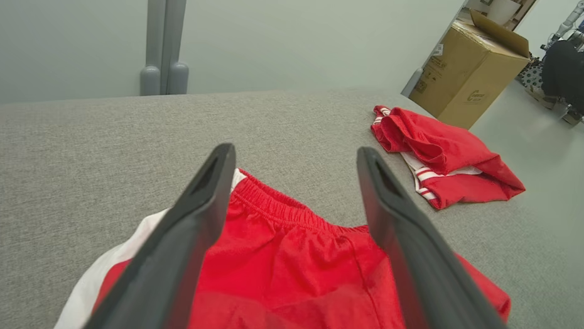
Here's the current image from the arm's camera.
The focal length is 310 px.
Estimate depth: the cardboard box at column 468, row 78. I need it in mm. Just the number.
972
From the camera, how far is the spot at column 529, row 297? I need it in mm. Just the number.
309
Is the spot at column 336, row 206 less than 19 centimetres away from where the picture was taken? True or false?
false
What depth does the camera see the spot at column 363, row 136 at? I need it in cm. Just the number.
39.2
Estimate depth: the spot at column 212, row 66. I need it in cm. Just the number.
65.0
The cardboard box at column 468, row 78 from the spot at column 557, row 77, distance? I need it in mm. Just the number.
1472
